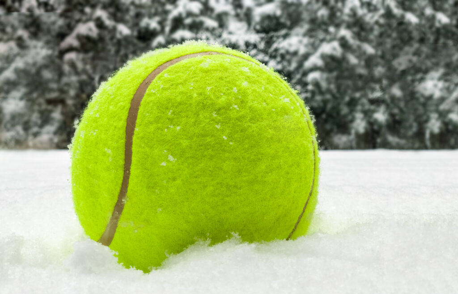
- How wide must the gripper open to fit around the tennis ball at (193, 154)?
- I'd put it at 6.6 centimetres.
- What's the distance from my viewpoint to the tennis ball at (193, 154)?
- Approximately 16.0 centimetres.
